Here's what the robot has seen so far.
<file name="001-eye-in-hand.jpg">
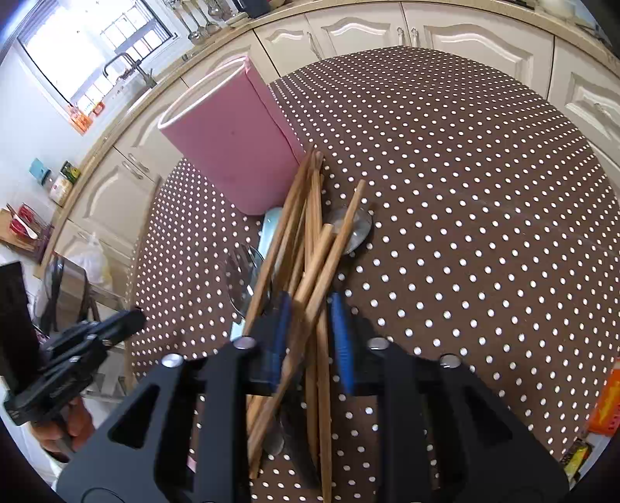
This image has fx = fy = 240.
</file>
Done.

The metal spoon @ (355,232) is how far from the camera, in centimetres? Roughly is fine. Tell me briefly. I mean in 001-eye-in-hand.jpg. The metal spoon @ (355,232) sits about 15 cm away.
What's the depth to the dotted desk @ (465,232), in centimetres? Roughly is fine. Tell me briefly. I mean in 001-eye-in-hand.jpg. Depth: 13 cm.
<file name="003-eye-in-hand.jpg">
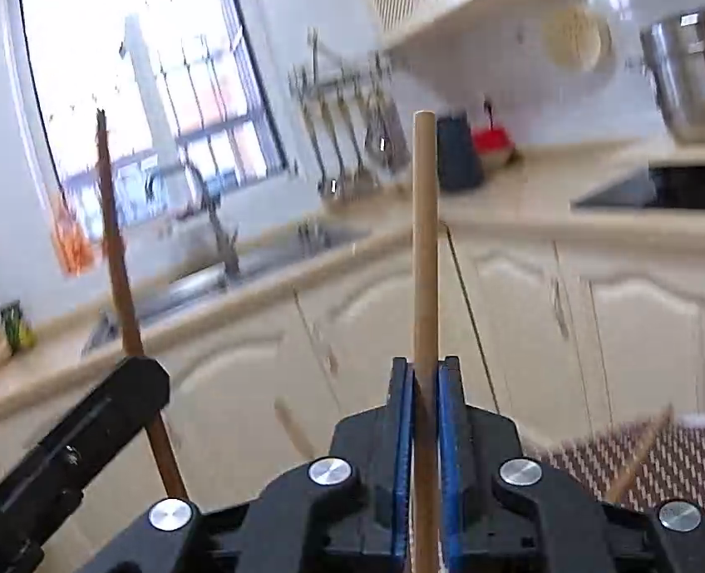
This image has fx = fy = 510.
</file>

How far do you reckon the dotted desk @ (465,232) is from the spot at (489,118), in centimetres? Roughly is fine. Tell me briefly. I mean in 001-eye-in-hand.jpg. I get 13 cm.
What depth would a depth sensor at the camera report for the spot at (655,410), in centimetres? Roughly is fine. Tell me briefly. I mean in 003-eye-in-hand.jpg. Depth: 84 cm.
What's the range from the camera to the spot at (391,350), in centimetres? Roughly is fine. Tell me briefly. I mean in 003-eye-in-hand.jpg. Maybe 131 cm.
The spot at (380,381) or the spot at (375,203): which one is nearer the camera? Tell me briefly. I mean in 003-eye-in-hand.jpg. Looks like the spot at (380,381).
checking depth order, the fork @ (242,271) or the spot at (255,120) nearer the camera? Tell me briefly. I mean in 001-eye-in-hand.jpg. Looks like the spot at (255,120).
